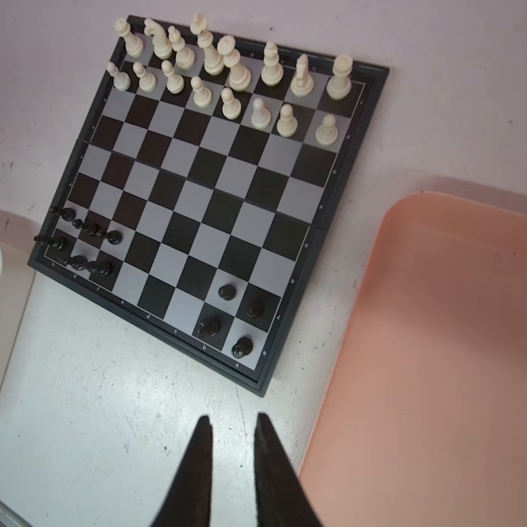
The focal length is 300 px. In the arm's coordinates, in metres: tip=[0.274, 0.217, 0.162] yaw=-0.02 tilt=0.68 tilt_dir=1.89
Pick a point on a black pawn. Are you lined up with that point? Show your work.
Black pawn: at (229, 290)
Where the gripper would land if lowered straight down: (272, 365)
Gap right in the picture ≈ -0.030 m
Gap up in the picture ≈ 0.051 m
Picture right, in the arm's axes = (cos(yaw), sin(yaw)) = (cos(-0.02), sin(-0.02)) = (1.000, -0.020)
Picture up, in the arm's axes = (-sin(yaw), cos(yaw)) = (0.020, 1.000)
Move = gap right · picture right + gap up · picture up = -0.030 · (1.000, -0.020) + 0.051 · (0.020, 1.000) = (-0.029, 0.052) m
New position = tip + move = (0.274, 0.217) + (-0.029, 0.052) = (0.245, 0.269) m
Length of the move = √((-0.029)² + 0.052²) = 0.060 m
Lined up (within 0.02 m)? 0.060 ≥ 0.02, so no
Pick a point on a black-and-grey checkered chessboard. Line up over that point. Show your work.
Black-and-grey checkered chessboard: at (217, 196)
Where the gripper would land if lowered straight down: (272, 365)
Gap right in the picture ≈ -0.042 m
Gap up in the picture ≈ 0.125 m
Picture right, in the arm's axes = (cos(yaw), sin(yaw)) = (cos(-0.02), sin(-0.02)) = (1.000, -0.020)
Picture up, in the arm's axes = (-sin(yaw), cos(yaw)) = (0.020, 1.000)
Move = gap right · picture right + gap up · picture up = -0.042 · (1.000, -0.020) + 0.125 · (0.020, 1.000) = (-0.040, 0.126) m
New position = tip + move = (0.274, 0.217) + (-0.040, 0.126) = (0.234, 0.343) m
Length of the move = √((-0.040)² + 0.126²) = 0.132 m
Already lined up (within 0.02 m)? 0.132 ≥ 0.02, so no
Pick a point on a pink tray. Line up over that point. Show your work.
Pink tray: at (492, 416)
Where the gripper would land if lowered straight down: (272, 365)
Gap right in the picture ≈ 0.144 m
Gap up in the picture ≈ -0.029 m
Picture right, in the arm's axes = (cos(yaw), sin(yaw)) = (cos(-0.02), sin(-0.02)) = (1.000, -0.020)
Picture up, in the arm's axes = (-sin(yaw), cos(yaw)) = (0.020, 1.000)
Move = gap right · picture right + gap up · picture up = 0.144 · (1.000, -0.020) + (-0.029) · (0.020, 1.000) = (0.143, -0.032) m
New position = tip + move = (0.274, 0.217) + (0.143, -0.032) = (0.417, 0.185) m
Length of the move = √(0.143² + (-0.032)²) = 0.147 m
Already lined up (within 0.02 m)? 0.147 ≥ 0.02, so no
